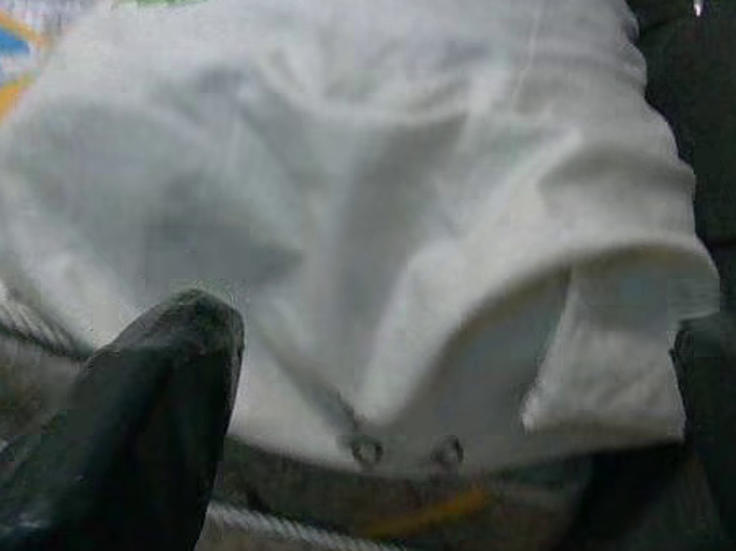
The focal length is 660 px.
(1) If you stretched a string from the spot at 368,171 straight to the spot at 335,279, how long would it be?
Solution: The straight-line distance between the spot at 368,171 and the spot at 335,279 is 4.5 cm.
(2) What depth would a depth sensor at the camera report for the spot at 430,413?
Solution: The picture puts the spot at 430,413 at a depth of 27.6 cm.
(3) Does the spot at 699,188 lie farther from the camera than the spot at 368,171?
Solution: yes
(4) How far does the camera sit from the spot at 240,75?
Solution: The distance between the lens and the spot at 240,75 is 27.3 cm.
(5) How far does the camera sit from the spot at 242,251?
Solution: The spot at 242,251 has a depth from the camera of 28.1 cm.
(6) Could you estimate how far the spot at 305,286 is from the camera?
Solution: The spot at 305,286 is at a depth of 27.7 cm.
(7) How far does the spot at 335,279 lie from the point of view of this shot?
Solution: The scene depth at the spot at 335,279 is 27.2 cm.
